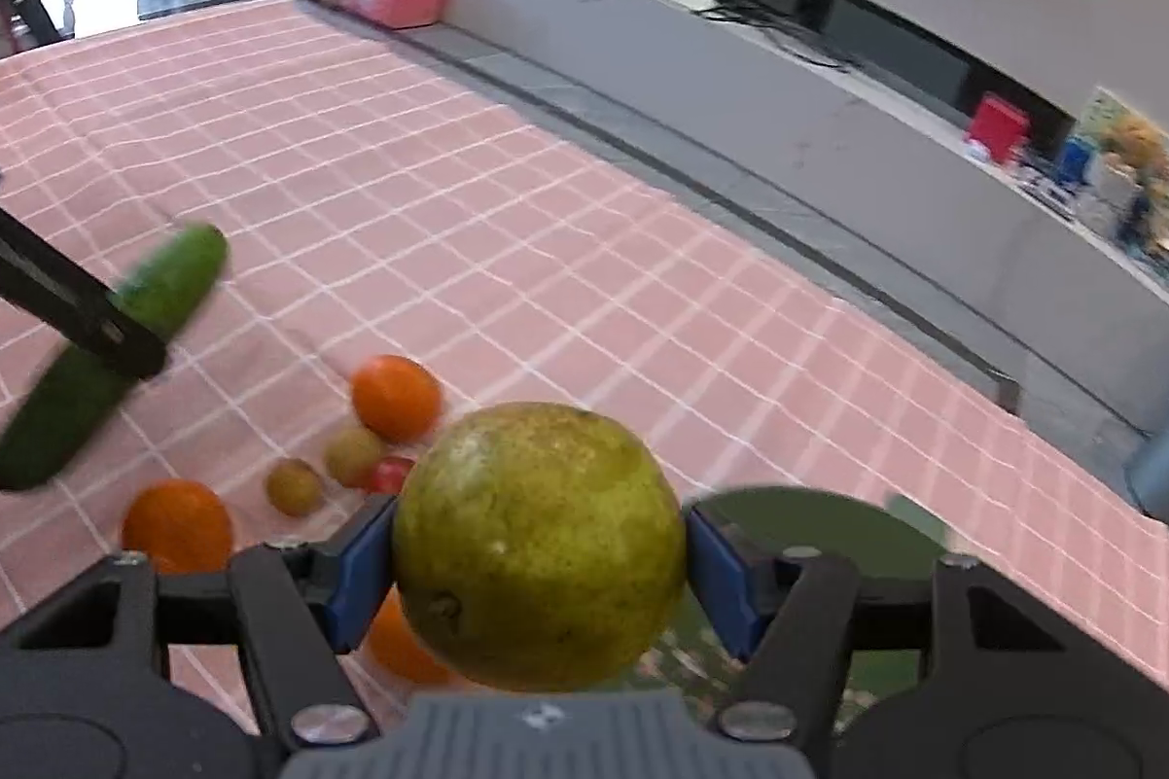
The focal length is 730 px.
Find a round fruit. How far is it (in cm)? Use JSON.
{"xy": [538, 547], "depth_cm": 11.1}
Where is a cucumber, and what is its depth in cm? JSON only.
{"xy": [79, 393], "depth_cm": 22.0}
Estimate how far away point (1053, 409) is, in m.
1.262
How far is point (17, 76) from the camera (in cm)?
51.7
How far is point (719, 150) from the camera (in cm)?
169.2
